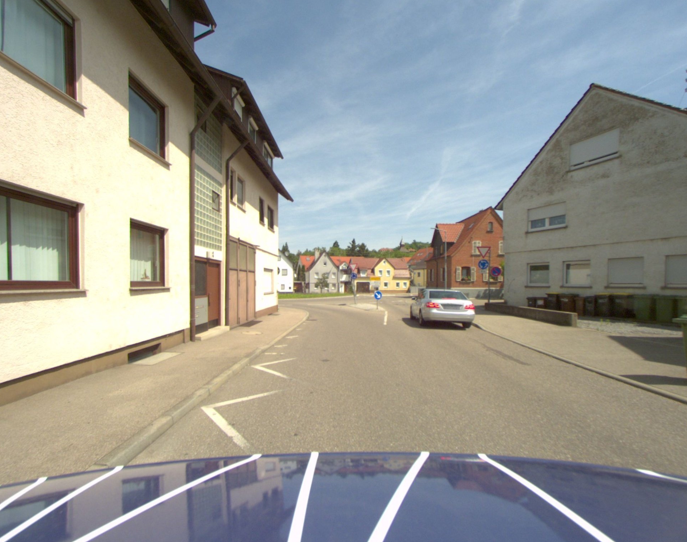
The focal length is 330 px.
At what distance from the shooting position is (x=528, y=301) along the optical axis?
19.2 m

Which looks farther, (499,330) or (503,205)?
(503,205)

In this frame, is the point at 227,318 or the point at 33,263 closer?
the point at 33,263

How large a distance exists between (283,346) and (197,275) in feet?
10.1

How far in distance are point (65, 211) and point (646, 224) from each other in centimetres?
1944

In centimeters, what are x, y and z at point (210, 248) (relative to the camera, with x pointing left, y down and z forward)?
(400, -65, 938)

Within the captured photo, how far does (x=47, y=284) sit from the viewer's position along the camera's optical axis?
4.46 meters

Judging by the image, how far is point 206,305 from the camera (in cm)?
901

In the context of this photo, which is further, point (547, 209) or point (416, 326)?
point (547, 209)

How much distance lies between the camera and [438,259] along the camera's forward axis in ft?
134

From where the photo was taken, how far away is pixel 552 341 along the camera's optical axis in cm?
1088

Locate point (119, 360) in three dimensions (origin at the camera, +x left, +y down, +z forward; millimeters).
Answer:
(4034, 1598, 5390)

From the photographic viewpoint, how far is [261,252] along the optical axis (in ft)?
49.3

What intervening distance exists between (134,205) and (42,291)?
219 centimetres

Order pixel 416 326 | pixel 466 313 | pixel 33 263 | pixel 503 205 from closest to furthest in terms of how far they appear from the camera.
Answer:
1. pixel 33 263
2. pixel 466 313
3. pixel 416 326
4. pixel 503 205

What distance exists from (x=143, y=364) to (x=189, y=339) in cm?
170

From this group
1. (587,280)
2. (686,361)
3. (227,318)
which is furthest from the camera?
(587,280)

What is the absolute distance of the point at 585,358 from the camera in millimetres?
8472

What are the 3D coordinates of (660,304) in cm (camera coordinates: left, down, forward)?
(-1210, 133, 1372)

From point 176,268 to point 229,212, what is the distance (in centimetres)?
393

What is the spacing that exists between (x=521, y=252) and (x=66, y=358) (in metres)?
20.9

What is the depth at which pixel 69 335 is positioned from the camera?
4.35 metres

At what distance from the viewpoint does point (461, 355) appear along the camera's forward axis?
8713mm
